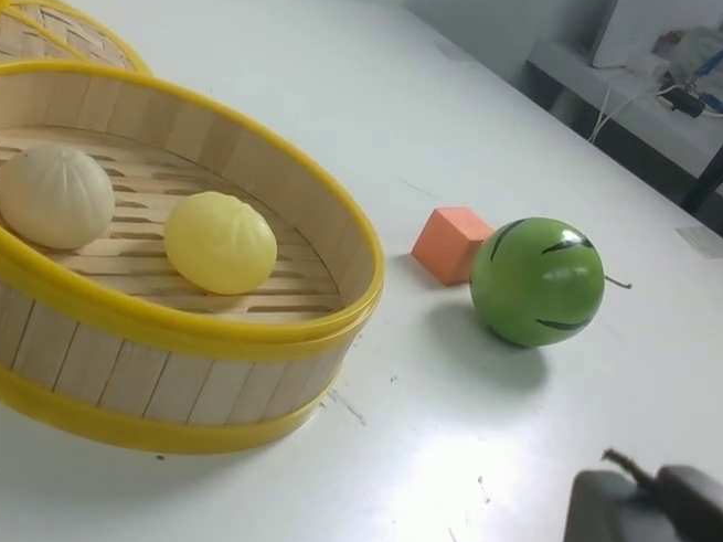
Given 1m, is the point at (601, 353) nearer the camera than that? Yes
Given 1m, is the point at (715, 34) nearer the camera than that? No
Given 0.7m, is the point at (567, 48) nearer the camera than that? No
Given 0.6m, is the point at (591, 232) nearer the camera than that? No
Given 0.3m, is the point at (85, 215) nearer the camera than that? No
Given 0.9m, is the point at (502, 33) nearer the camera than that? No
